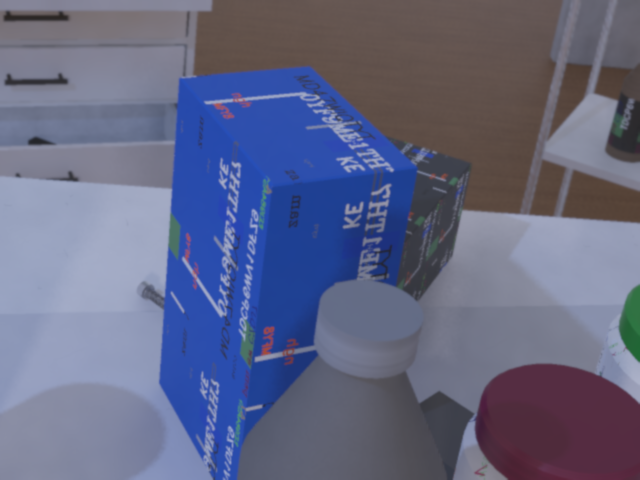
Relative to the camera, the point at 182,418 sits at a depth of 58.3 cm.
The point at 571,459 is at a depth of 40.9 cm.
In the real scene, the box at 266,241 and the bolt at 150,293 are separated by 22.0 cm, point to point.
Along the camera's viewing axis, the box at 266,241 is 46.1 cm out.
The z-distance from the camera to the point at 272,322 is 48.5 cm.
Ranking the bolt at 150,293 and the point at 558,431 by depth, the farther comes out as the bolt at 150,293.
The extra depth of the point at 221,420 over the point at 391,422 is 19.0 cm.
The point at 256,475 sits 35.6 cm from the camera.
